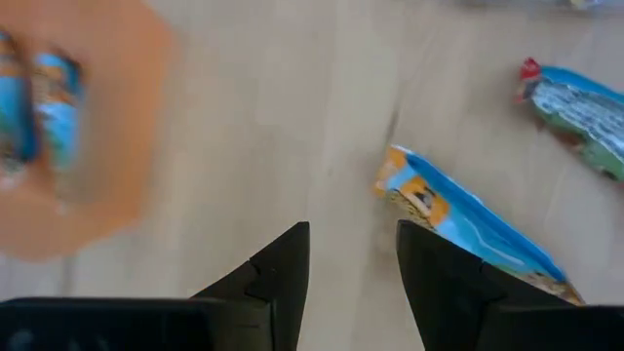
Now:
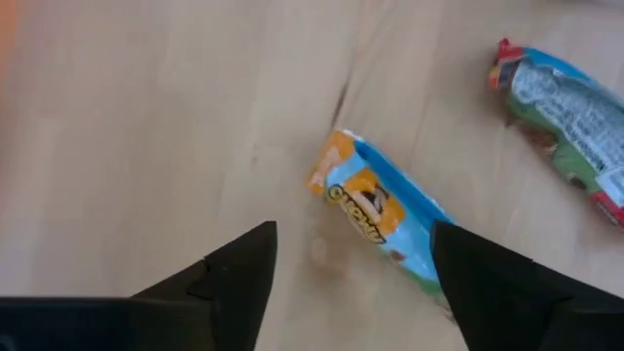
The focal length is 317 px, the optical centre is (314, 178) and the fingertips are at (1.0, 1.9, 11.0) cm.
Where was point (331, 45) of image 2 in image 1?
[382, 79]
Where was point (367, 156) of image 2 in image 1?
[416, 165]
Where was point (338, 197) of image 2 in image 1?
[397, 198]
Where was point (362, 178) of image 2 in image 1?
[413, 183]
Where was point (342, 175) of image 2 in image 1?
[398, 182]
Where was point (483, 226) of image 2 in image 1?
[522, 215]
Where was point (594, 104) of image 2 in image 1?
[610, 109]
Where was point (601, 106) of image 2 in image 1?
[617, 110]
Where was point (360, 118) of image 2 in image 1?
[410, 134]
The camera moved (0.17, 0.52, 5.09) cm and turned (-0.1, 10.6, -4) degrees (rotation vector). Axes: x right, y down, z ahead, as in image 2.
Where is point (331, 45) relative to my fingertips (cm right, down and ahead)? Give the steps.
Match in image 1: (382, 79)
Lens distortion: small
Without the rotation = (382, 79) rotated by (0.1, -10.6, 4) degrees = (329, 84)
Shift in y = 84 - 45 = 39 px
Pixels from centre = 84 - 178 = -94 px
Depth = (focal length · move down - pixels from centre · move ahead) / shift = (317 · 0.52 - (-94) · 5.09) / 39 = (164.84 - (-478.46)) / 39 = 643.3 / 39 = 16.5 cm
Right of the camera = (x - centre x) · depth / focal length = (331 - 314) · 16.5 / 317 = 0.9 cm
Down from the camera = (y - centre y) · depth / focal length = (45 - 178) · 16.5 / 317 = -6.9 cm
Offset = (right, down, depth) - fingertips = (0.9, -6.9, 16.5) - (1.0, 1.9, 11.0) = (-0.1, -8.8, 5.5) cm
Between the fingers? no
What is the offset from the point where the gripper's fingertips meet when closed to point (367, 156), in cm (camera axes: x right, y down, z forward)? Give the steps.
Match in image 1: (416, 165)
Lens distortion: small
Without the rotation = (416, 165) rotated by (0.1, -10.6, 4) degrees = (355, 170)
Shift in y = 170 - 156 = 14 px
Pixels from centre = 170 - 178 = -8 px
Depth = (focal length · move down - pixels from centre · move ahead) / shift = (317 · 0.52 - (-8) · 5.09) / 14 = (164.84 - (-40.72)) / 14 = 205.56 / 14 = 14.7 cm
Right of the camera = (x - centre x) · depth / focal length = (367 - 314) · 14.7 / 317 = 2.5 cm
Down from the camera = (y - centre y) · depth / focal length = (156 - 178) · 14.7 / 317 = -1.0 cm
Offset = (right, down, depth) - fingertips = (2.5, -1.0, 14.7) - (1.0, 1.9, 11.0) = (1.5, -2.9, 3.7) cm
Between the fingers? no
